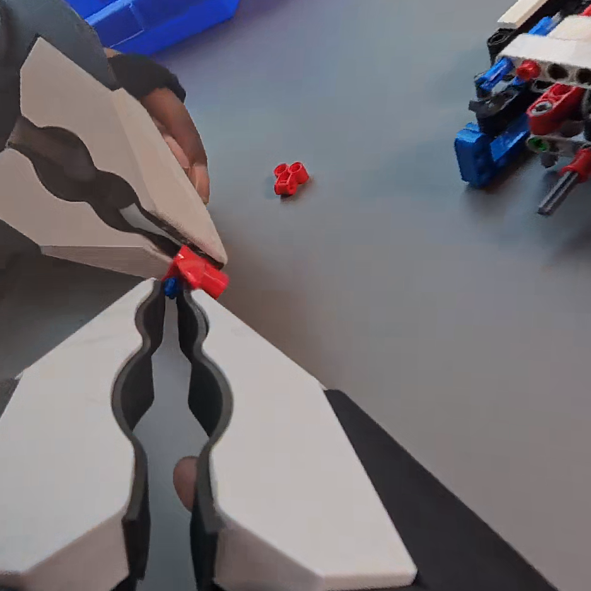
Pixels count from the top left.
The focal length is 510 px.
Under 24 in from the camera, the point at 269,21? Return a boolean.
True
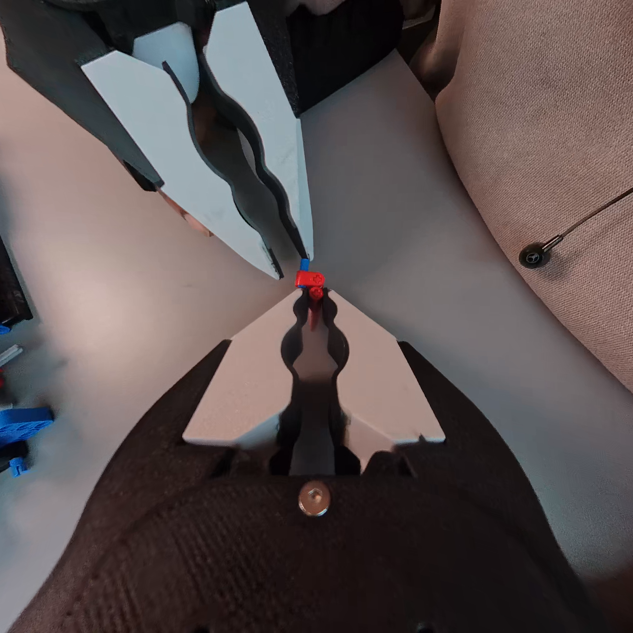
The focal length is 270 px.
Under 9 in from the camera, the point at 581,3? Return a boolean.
True
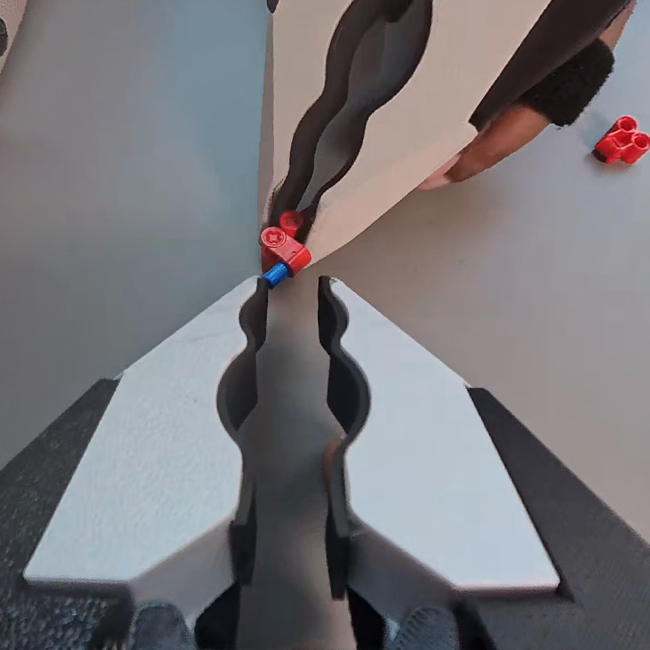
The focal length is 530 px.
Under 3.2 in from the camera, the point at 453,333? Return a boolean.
False
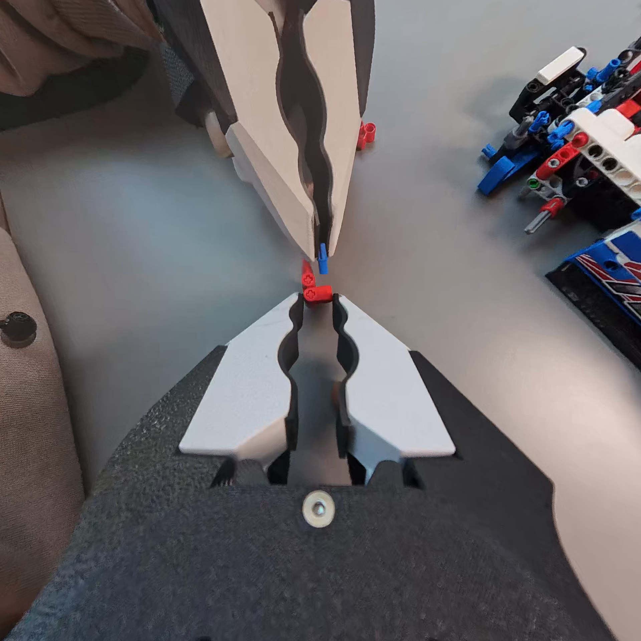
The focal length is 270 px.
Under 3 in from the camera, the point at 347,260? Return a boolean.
False
